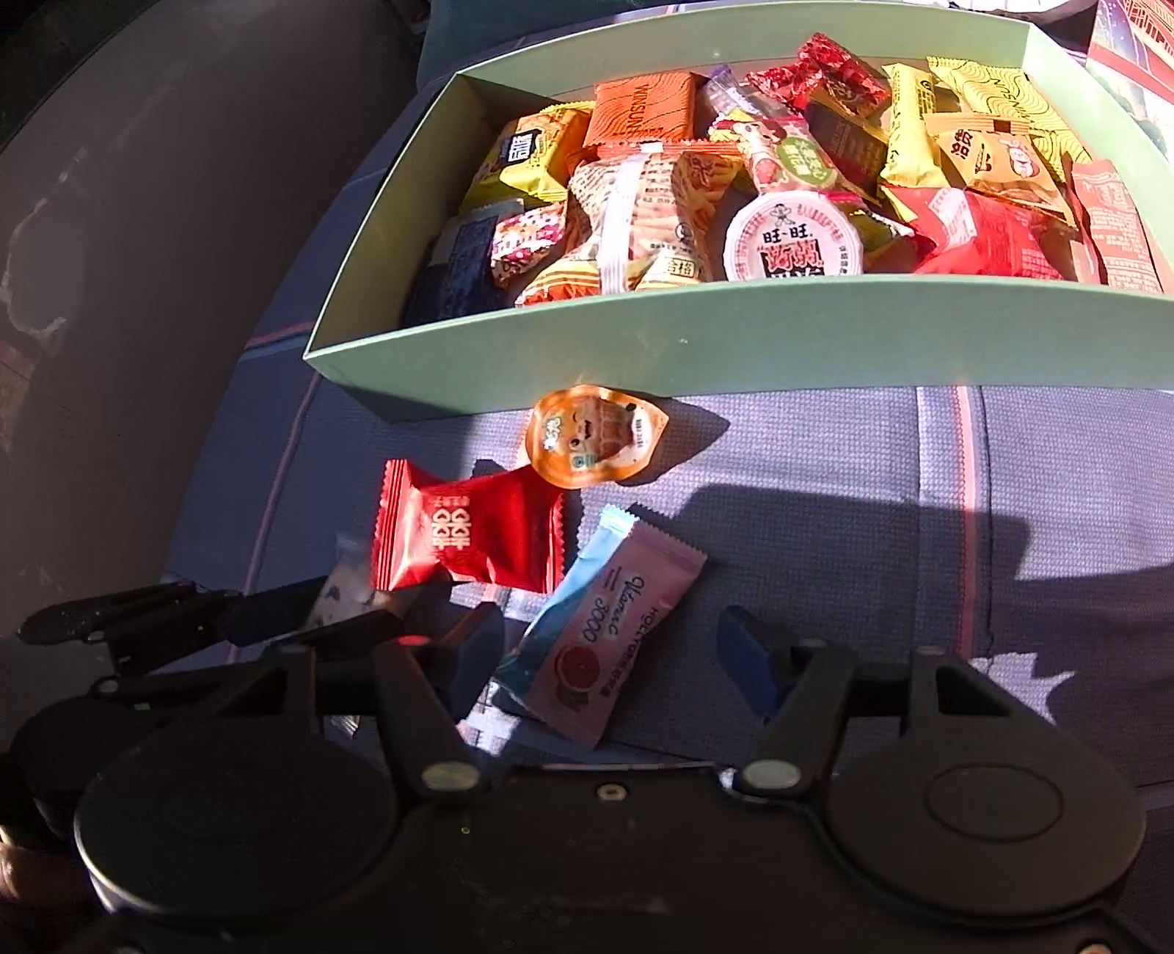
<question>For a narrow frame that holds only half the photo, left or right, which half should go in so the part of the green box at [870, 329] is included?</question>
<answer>right</answer>
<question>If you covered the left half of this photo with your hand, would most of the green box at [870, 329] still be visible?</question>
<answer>yes</answer>
